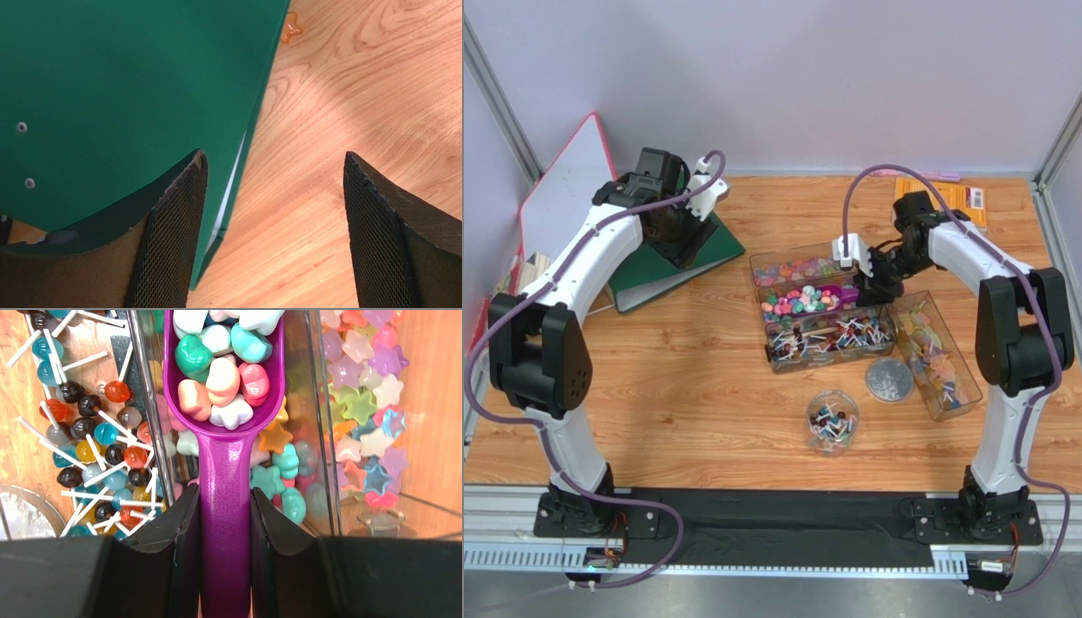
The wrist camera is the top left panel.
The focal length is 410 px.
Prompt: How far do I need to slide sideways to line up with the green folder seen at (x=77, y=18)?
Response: 118 millimeters to the left.

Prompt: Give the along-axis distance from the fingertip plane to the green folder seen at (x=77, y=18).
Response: 112 millimeters.

